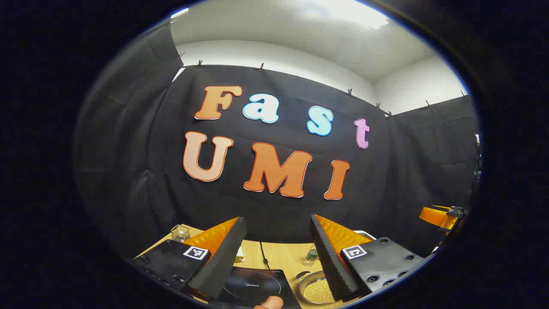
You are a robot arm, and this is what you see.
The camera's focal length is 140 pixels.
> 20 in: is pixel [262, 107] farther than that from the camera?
yep
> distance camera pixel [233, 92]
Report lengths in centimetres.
about 85.6 cm
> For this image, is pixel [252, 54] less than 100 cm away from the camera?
nope
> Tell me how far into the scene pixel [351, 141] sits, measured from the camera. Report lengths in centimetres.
about 88.3 cm
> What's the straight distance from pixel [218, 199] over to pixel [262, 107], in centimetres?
about 70.5 cm
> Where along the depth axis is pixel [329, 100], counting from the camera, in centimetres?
about 95.9 cm
